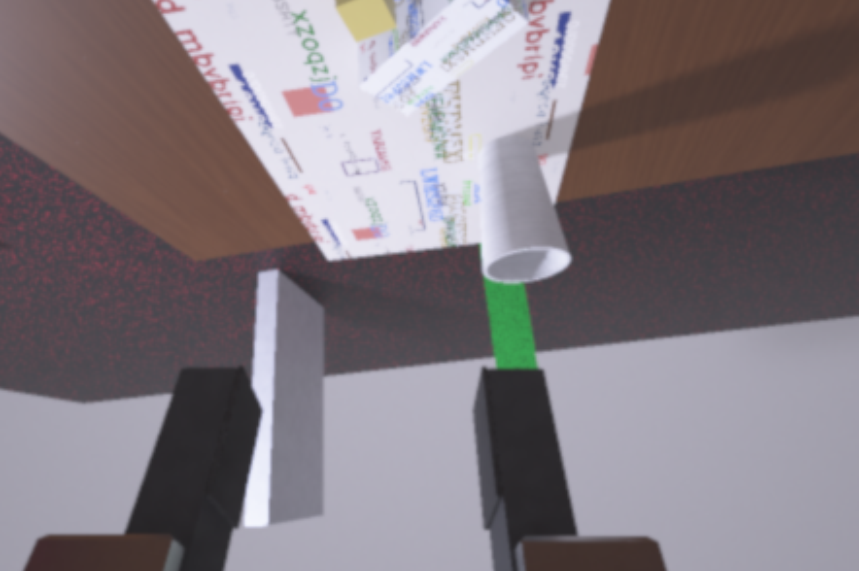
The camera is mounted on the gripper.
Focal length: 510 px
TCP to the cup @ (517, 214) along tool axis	22.8 cm
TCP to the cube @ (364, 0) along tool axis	22.4 cm
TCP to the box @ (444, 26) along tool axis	21.7 cm
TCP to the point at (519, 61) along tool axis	27.8 cm
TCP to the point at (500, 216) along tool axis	23.2 cm
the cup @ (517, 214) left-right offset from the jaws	Right by 9.4 cm
